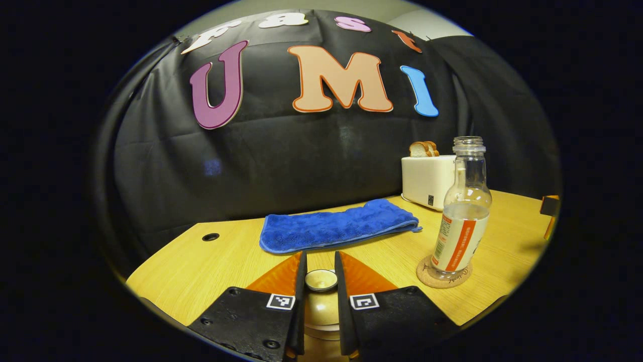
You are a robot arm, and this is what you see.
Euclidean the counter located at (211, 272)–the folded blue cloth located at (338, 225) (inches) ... 10.5
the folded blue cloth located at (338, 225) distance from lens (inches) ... 11.9
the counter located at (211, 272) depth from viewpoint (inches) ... 7.7
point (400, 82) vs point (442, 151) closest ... point (400, 82)
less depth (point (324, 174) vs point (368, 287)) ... point (368, 287)
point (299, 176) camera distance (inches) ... 18.3
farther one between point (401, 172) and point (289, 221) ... point (401, 172)
